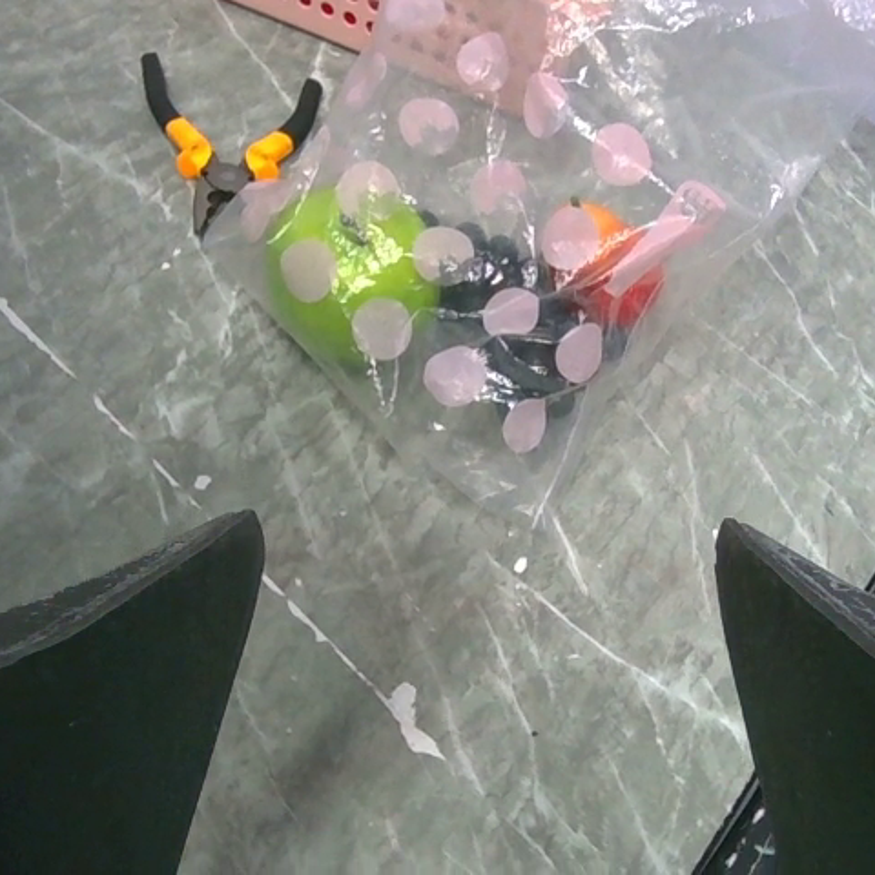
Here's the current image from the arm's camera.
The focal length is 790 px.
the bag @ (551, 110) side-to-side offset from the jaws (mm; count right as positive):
17
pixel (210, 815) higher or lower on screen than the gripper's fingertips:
lower
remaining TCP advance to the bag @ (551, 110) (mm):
233
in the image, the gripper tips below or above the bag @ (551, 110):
below
